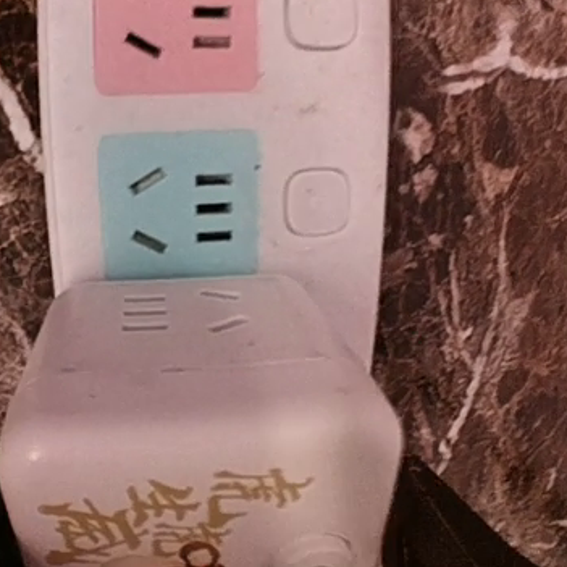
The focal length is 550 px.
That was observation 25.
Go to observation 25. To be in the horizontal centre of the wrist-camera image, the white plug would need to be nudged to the right.
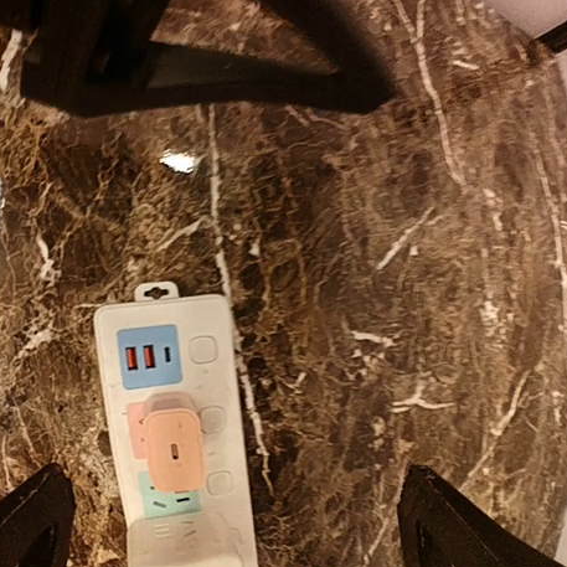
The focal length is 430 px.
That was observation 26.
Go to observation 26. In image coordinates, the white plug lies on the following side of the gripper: left.
